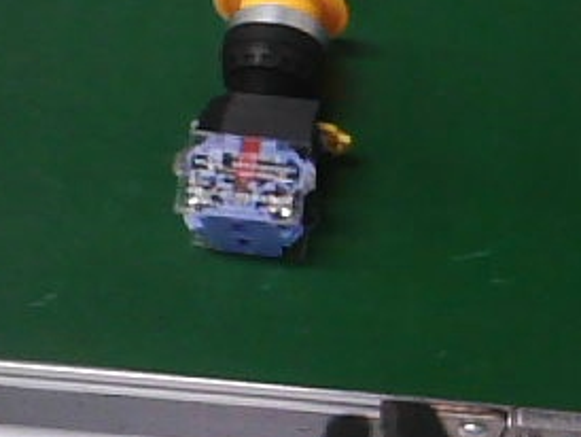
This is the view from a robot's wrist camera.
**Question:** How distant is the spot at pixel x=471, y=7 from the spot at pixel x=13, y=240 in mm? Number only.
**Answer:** 143

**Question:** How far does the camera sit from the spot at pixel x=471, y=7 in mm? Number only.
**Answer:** 300

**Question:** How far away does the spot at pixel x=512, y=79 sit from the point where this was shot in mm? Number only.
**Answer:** 291

